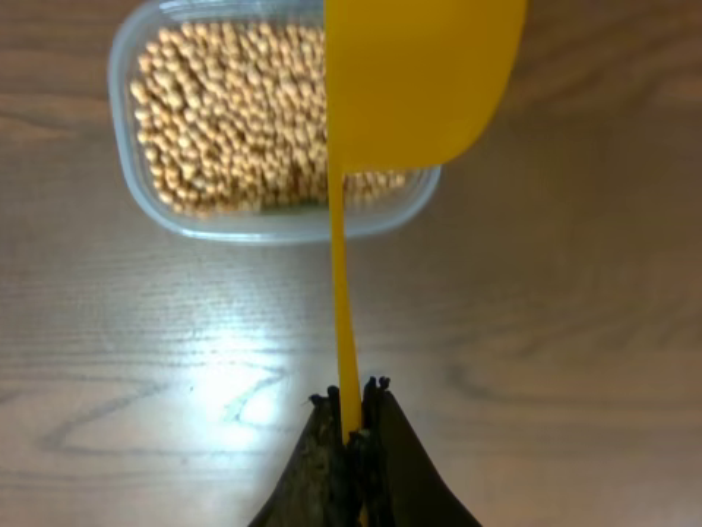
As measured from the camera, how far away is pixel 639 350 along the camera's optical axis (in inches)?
14.46

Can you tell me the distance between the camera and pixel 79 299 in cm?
32.4

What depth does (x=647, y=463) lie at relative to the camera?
1.319 feet

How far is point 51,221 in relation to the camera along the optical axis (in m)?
0.306

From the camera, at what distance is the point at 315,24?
0.235m

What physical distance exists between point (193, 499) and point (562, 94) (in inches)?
16.03

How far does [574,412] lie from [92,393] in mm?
372

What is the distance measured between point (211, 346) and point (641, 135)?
32.9 cm

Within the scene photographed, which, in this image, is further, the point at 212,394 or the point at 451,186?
the point at 212,394

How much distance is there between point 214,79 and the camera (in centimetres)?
23.2

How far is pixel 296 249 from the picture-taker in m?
0.324

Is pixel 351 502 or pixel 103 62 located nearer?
pixel 351 502

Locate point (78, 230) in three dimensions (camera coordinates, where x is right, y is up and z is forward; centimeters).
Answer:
(-18.1, 2.2, 30.9)

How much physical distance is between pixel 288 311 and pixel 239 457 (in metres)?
0.132

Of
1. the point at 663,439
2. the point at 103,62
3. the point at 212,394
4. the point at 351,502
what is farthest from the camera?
the point at 663,439

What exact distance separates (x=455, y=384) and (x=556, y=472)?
0.128 m

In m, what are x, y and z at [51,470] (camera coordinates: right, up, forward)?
(-0.234, -0.162, 0.365)

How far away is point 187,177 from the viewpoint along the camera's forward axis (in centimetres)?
24.3

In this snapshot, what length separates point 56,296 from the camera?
32.2cm

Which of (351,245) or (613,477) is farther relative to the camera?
(613,477)

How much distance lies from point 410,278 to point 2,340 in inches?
11.52

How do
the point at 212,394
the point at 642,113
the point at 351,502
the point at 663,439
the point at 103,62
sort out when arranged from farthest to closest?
the point at 663,439, the point at 212,394, the point at 642,113, the point at 103,62, the point at 351,502

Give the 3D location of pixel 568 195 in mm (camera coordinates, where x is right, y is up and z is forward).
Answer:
(148, 46, 326)
